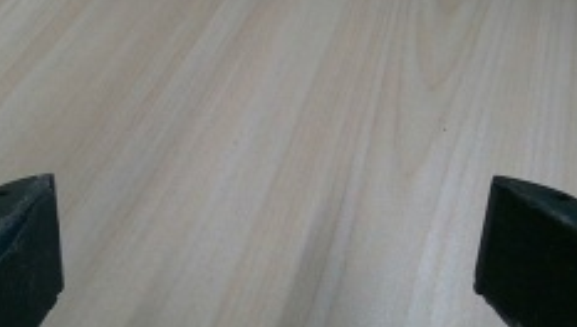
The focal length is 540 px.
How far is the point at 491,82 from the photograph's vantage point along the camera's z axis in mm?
202

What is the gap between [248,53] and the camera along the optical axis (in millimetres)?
184

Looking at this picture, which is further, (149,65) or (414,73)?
(414,73)

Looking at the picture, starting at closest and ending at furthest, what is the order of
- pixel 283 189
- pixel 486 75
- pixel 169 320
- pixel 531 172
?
pixel 169 320 < pixel 283 189 < pixel 531 172 < pixel 486 75

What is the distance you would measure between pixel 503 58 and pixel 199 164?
0.410 feet

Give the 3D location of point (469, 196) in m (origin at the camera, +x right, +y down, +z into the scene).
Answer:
(0.055, 0.010, 0.172)

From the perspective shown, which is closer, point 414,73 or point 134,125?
point 134,125

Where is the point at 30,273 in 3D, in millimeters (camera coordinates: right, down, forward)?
(-38, 16, 76)

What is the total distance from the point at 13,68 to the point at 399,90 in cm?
12.7

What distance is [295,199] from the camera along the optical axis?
158 mm

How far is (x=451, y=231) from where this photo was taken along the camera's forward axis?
164 millimetres

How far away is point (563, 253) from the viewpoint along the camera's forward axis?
3.20 inches

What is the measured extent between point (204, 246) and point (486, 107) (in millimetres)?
112

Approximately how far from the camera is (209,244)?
0.144 m

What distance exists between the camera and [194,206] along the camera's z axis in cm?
14.9

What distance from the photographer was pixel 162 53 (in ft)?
0.577

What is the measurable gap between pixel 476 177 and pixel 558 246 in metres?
0.097

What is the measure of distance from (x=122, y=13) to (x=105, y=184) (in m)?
0.068

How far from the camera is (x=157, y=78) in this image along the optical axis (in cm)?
17.0

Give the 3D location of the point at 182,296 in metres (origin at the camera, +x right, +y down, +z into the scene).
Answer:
(-0.027, 0.034, 0.135)

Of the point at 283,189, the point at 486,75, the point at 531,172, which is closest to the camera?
the point at 283,189

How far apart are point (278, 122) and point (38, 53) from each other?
8.0cm

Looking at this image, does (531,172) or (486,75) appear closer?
(531,172)
